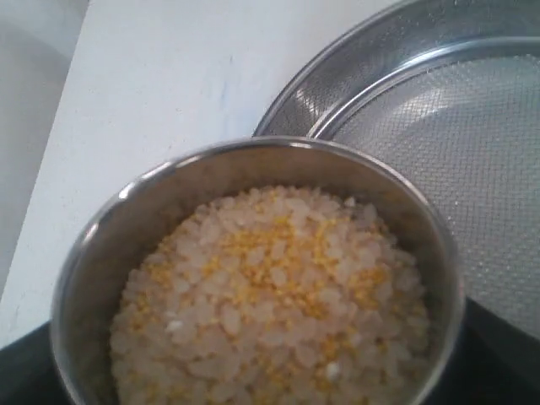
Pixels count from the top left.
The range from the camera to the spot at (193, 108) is 35.4 centimeters.
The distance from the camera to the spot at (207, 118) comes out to 33.8 centimeters.
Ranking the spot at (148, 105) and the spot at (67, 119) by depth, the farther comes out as the spot at (67, 119).
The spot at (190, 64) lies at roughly 38.3 centimeters from the camera.
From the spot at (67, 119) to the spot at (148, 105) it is 15.6 centimeters.
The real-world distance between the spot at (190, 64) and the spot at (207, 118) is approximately 7.6 centimeters.
